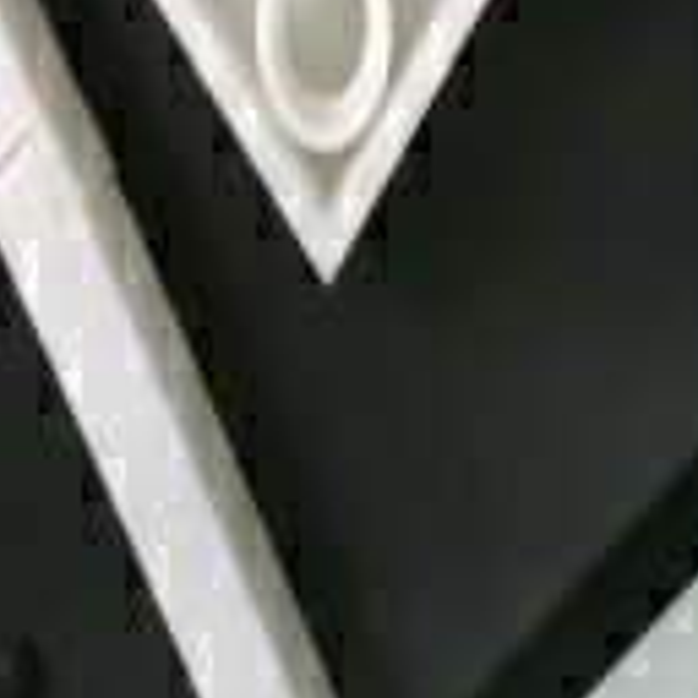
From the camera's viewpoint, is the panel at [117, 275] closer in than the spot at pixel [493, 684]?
Yes
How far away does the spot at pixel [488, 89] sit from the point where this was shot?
23.3 centimetres
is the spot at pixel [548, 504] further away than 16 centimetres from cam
Yes
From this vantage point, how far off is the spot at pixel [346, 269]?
24.0 centimetres
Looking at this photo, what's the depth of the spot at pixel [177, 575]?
22.5 centimetres
